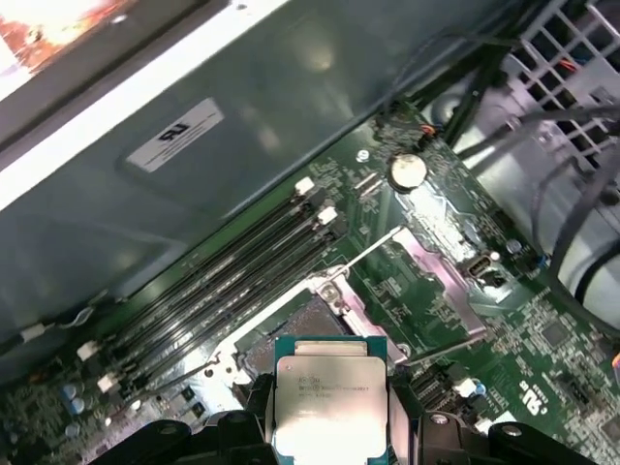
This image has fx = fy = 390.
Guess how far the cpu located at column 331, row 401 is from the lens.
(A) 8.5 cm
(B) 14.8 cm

(B) 14.8 cm

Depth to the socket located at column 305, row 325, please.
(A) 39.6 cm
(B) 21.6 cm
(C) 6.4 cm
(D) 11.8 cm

(B) 21.6 cm

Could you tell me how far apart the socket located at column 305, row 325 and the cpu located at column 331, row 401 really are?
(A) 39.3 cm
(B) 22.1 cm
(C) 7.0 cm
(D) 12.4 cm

(C) 7.0 cm

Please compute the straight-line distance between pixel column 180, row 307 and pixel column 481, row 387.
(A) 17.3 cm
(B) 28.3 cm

(A) 17.3 cm

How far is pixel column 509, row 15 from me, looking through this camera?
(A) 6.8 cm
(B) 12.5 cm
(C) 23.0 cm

(C) 23.0 cm

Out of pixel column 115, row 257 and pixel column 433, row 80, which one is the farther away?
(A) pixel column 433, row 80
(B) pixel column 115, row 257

(A) pixel column 433, row 80

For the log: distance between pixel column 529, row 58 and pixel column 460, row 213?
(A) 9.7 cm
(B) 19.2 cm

(A) 9.7 cm

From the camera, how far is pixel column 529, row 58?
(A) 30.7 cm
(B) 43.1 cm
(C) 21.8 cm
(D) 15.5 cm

(C) 21.8 cm

